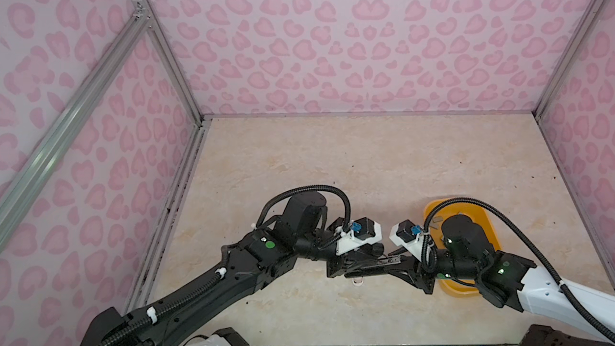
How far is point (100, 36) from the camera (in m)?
0.814
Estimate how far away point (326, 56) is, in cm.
109.7
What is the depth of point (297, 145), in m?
1.155
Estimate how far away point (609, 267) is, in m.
0.939
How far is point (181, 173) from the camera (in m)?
1.136
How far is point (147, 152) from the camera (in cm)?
99.7
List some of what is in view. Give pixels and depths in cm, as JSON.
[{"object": "aluminium frame bar", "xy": [59, 132], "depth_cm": 66.0}]
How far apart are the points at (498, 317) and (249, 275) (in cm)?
60.5
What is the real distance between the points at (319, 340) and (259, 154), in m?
0.571
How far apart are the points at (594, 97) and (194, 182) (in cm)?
118.5
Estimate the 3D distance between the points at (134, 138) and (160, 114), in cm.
14.4
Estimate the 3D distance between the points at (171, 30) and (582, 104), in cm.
121.5
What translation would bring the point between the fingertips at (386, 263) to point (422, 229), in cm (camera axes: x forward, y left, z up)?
-10.5, -5.6, 9.8
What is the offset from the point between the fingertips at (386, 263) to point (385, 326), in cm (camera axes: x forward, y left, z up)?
3.9, -0.2, -15.6
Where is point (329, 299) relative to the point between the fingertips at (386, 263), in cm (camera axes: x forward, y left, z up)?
7.5, 12.9, -11.1
